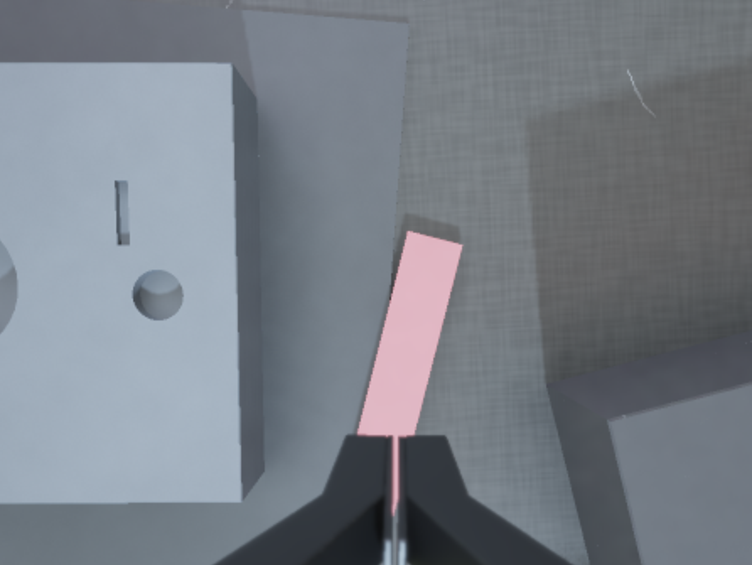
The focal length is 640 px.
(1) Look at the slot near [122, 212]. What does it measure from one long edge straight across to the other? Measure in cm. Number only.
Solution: 0.5
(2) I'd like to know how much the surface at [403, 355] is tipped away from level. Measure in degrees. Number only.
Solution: 0
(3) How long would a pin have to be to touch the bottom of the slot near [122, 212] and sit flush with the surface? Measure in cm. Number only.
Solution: 0.3
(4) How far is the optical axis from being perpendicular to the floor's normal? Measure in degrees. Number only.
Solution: 88
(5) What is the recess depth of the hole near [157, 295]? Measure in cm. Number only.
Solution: 0.7
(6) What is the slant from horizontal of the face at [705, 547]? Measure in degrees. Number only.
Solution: 0
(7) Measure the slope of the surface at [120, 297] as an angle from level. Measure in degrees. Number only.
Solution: 0
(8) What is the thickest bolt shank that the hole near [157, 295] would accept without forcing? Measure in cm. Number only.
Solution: 1.9
